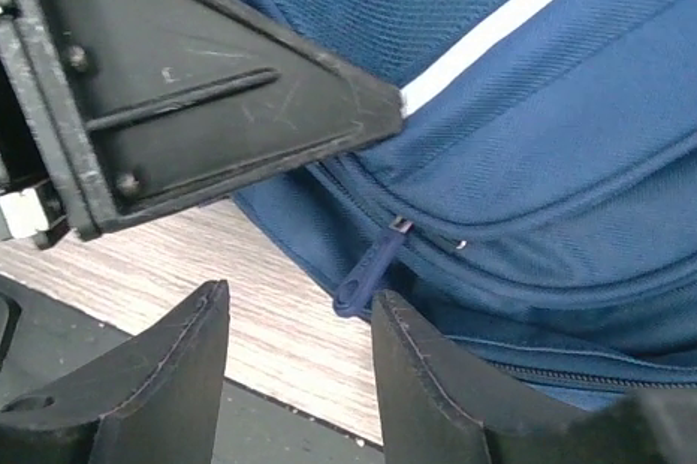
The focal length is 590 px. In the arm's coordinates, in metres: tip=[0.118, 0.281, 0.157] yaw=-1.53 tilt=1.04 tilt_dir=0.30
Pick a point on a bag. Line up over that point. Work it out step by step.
Bag: at (546, 54)
Going straight down, the gripper lands at: (339, 303)
Gap right in the image ≈ 0.061 m
Gap up in the image ≈ 0.066 m
Image right, in the arm's axes = (cos(yaw), sin(yaw)) = (cos(-1.53), sin(-1.53)) = (0.041, -0.999)
Image up, in the arm's axes = (-sin(yaw), cos(yaw)) = (0.999, 0.041)
Move = gap right × image right + gap up × image up = 0.061 × (0.041, -0.999) + 0.066 × (0.999, 0.041) = (0.068, -0.058) m
Target = tip + move = (0.118, 0.281) + (0.068, -0.058) = (0.186, 0.223) m
Length of the move = √(0.068² + (-0.058)²) = 0.089 m
Lined up before moving (within 0.02 m)? 0.089 ≥ 0.02, so no
